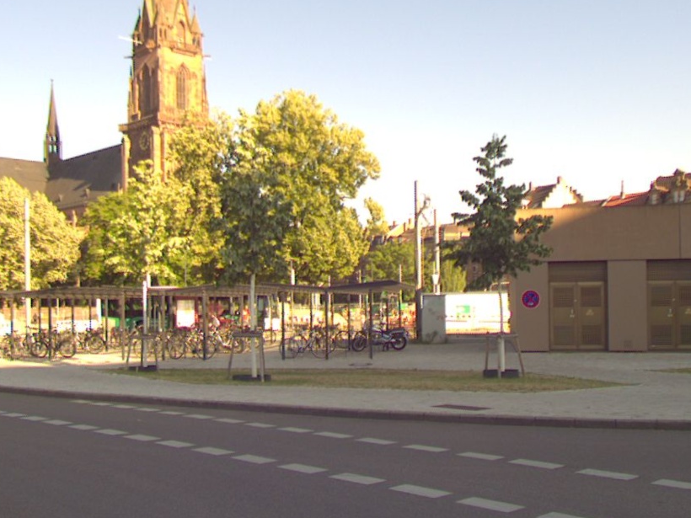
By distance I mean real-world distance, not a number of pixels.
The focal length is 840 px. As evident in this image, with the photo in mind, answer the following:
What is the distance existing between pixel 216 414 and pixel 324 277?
63609 mm

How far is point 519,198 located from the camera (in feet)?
67.5

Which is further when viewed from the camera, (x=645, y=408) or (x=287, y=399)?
(x=287, y=399)

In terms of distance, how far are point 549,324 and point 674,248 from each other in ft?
14.5

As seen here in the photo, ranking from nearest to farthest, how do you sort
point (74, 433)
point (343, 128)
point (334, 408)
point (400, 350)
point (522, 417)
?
point (74, 433) < point (522, 417) < point (334, 408) < point (400, 350) < point (343, 128)

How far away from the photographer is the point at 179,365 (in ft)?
94.0

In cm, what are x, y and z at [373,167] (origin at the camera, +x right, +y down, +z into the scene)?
(244, -770, 7303)

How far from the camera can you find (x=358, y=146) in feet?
235

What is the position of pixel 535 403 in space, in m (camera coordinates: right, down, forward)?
(3.10, 2.29, 13.71)

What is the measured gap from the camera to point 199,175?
251 feet

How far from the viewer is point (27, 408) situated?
13992mm

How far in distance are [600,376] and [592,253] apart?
23.6 ft

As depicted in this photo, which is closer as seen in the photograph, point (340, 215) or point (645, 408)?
point (645, 408)

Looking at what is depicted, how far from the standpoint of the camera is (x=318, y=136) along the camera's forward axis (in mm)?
73837

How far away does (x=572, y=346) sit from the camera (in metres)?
27.1

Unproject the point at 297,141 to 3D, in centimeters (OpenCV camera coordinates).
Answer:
(-407, -952, 7081)

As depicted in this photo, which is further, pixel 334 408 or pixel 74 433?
pixel 334 408

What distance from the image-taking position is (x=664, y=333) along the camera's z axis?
87.7 feet

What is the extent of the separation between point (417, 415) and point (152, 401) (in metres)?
4.96

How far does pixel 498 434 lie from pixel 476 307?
159ft

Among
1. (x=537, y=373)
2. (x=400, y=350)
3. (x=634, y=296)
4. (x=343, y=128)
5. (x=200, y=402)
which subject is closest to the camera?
(x=200, y=402)

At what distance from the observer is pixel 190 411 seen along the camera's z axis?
1345 cm

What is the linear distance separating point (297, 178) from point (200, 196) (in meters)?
9.02
